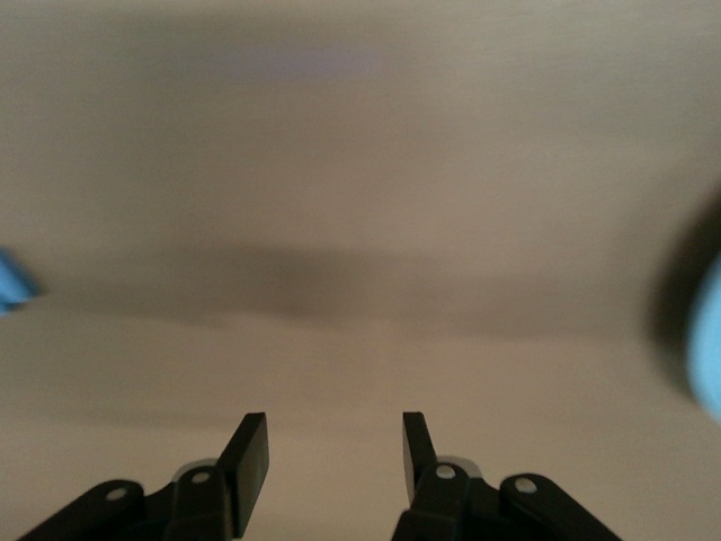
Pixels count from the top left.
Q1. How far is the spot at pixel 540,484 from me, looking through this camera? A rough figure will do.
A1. 10 centimeters.

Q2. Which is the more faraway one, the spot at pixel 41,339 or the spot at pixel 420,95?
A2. The spot at pixel 41,339.

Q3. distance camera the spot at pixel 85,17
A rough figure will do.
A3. 17 centimeters.

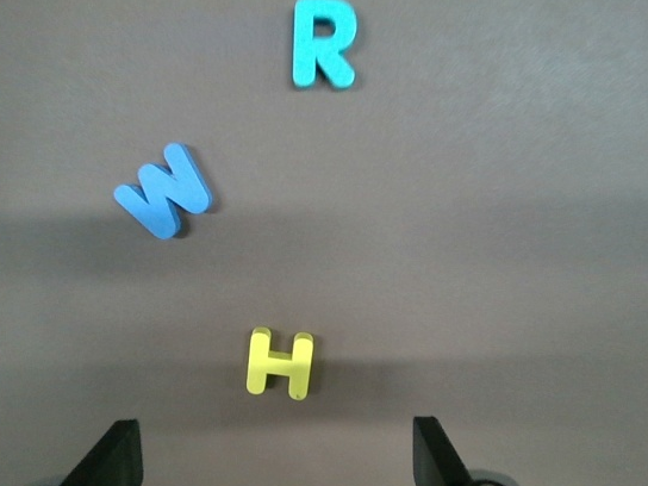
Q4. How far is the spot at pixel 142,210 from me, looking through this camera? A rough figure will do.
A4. 20 centimeters.

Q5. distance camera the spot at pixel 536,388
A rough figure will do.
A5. 22 centimeters.

